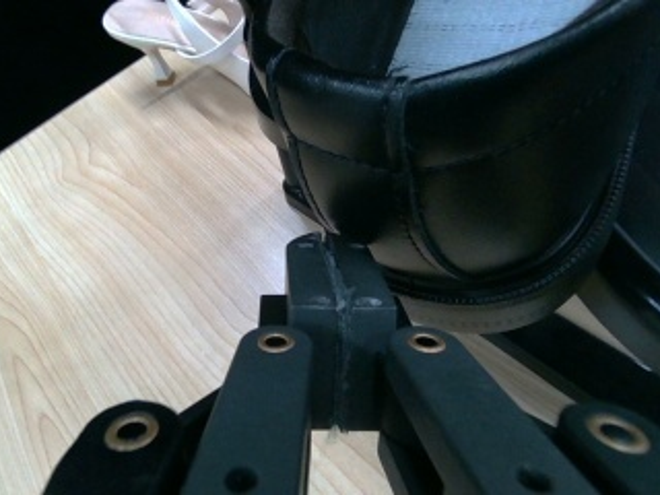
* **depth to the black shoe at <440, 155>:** 0.075 m.
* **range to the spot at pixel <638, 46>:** 0.086 m.
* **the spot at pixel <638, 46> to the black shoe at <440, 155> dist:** 0.045 m.
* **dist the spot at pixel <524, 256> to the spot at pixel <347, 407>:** 0.050 m.
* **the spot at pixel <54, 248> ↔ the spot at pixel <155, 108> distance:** 0.152 m.
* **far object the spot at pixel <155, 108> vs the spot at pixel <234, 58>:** The spot at pixel <155, 108>.
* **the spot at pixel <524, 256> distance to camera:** 0.100 m.
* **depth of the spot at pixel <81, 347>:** 0.267 m.
